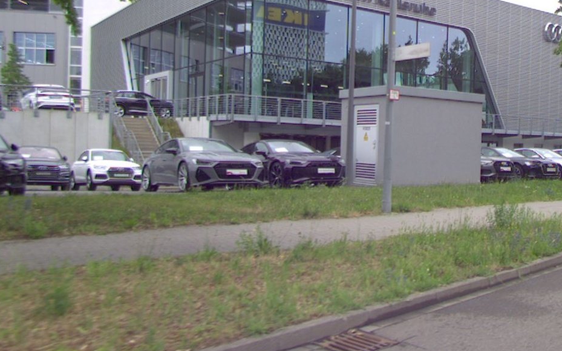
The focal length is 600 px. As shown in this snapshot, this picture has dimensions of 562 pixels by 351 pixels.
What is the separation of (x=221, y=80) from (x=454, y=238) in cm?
4888

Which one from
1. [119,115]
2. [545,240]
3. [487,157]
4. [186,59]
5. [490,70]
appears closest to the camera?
[545,240]

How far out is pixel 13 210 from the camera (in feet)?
31.2

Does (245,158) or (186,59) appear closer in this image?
(245,158)

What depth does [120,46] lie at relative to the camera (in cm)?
5214

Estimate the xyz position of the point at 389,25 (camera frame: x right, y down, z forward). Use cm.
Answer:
(211, -279, 1135)

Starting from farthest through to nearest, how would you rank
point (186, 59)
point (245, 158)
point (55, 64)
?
point (186, 59), point (55, 64), point (245, 158)

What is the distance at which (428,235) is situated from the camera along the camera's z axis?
27.8 ft

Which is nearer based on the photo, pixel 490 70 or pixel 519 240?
pixel 519 240

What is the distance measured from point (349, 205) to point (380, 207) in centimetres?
62

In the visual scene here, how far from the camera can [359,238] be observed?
26.9 ft

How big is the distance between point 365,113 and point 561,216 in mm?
7986

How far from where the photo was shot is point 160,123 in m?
35.2

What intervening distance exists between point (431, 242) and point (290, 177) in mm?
7701

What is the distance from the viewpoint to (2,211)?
9648mm

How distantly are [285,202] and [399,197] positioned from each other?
9.14ft

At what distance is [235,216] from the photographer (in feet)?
33.3

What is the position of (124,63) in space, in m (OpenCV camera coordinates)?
(-12.62, -8.98, 51.52)

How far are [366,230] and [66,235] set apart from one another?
431cm

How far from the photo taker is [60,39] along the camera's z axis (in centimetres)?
6213

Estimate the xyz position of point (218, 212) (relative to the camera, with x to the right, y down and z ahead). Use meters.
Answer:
(-1.04, 0.60, 10.57)

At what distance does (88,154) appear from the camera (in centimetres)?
2449

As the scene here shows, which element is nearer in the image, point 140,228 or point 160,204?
point 140,228
